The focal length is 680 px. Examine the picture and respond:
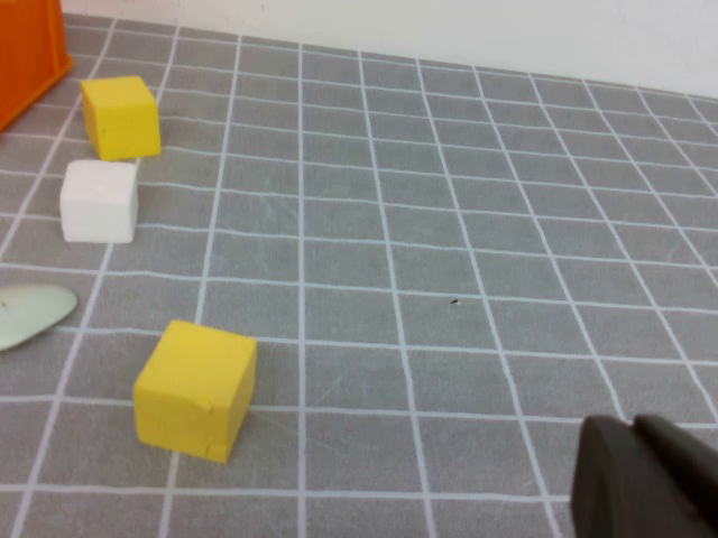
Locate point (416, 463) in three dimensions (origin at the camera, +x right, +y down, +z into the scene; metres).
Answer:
(0.025, 0.073, 0.278)

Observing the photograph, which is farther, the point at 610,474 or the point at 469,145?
the point at 469,145

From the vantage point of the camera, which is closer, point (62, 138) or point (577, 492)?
point (577, 492)

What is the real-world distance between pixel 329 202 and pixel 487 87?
0.227 metres

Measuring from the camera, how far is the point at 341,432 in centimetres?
28.4

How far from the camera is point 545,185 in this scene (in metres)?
0.461

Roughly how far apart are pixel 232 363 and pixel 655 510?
0.190 m

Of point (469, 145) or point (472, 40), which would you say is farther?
point (472, 40)

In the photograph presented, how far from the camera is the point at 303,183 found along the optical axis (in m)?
0.420

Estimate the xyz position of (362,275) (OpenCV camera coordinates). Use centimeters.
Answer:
(0.4, -0.5, 36.1)

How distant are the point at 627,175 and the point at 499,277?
6.86 inches

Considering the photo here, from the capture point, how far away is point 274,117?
475mm

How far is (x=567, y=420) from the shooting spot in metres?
0.307

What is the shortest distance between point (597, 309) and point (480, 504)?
149 millimetres

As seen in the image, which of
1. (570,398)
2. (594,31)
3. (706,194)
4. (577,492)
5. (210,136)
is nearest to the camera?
(577,492)

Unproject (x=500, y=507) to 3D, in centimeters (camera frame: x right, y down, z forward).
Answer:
(5.7, 8.7, 26.9)

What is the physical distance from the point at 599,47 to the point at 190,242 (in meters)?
0.414

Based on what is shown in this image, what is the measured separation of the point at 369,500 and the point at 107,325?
142 millimetres

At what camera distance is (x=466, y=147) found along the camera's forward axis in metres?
0.484

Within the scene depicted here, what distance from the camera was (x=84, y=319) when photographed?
308mm

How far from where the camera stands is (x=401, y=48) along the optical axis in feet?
1.920

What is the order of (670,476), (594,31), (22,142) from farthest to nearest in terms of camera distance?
1. (594,31)
2. (22,142)
3. (670,476)

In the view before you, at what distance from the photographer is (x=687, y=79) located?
23.90 inches
